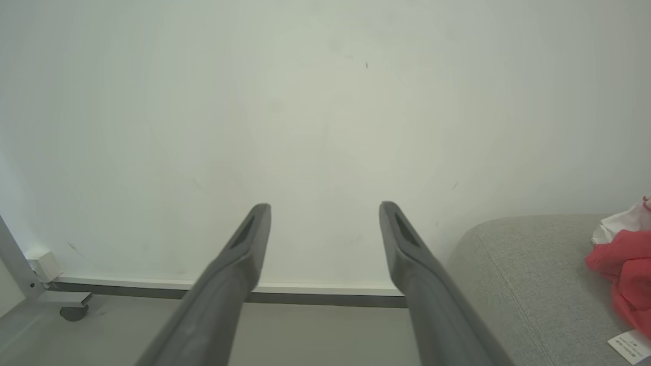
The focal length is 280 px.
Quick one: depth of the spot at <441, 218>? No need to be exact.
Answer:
Looks like 58 centimeters.
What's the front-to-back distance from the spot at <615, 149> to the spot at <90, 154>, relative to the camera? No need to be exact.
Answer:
Approximately 17 centimeters.
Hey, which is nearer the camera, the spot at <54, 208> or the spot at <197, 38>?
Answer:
It's the spot at <197, 38>.
